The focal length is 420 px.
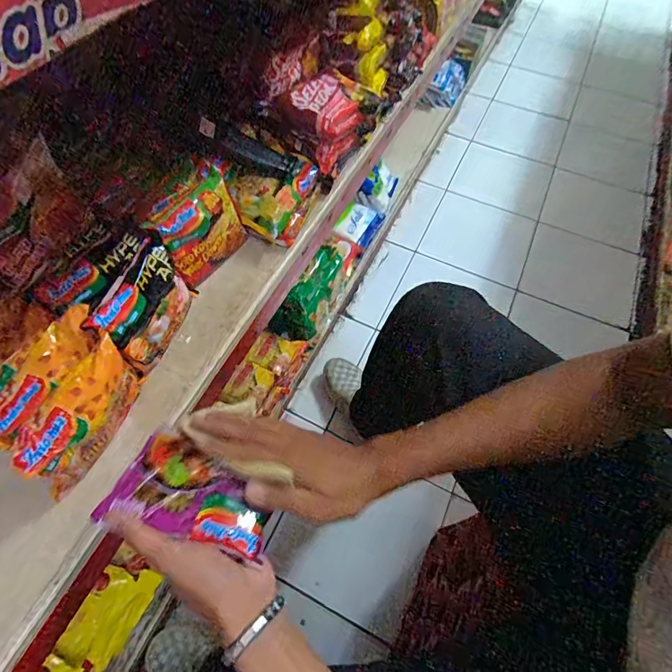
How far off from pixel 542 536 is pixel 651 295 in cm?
109.9

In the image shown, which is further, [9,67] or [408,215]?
[408,215]

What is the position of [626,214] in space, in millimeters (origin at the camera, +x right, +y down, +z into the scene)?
(1028, -433, 1530)

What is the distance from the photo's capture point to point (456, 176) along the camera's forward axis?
4.993 feet

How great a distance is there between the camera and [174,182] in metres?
0.52

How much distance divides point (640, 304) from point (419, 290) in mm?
968

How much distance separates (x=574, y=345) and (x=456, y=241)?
0.45 metres

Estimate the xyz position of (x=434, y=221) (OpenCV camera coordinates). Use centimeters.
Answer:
(30.3, -35.8, 130.9)

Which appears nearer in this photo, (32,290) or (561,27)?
(32,290)

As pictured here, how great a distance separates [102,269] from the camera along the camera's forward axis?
441 millimetres

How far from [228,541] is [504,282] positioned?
1.12 meters

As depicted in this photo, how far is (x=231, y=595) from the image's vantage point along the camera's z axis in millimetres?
311

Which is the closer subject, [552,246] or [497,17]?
[552,246]

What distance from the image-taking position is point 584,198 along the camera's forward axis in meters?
1.56

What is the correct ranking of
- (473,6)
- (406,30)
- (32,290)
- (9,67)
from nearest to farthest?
(9,67) < (32,290) < (406,30) < (473,6)

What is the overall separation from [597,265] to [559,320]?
1.132 ft

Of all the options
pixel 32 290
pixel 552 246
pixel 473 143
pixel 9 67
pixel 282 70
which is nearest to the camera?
pixel 9 67

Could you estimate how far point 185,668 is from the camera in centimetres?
70.5

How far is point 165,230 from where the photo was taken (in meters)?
0.47

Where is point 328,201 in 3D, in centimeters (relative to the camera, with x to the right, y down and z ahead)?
(-1.4, -21.1, 64.6)

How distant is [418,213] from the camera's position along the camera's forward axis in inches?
56.99

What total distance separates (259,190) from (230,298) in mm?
151

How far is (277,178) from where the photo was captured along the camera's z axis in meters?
0.55
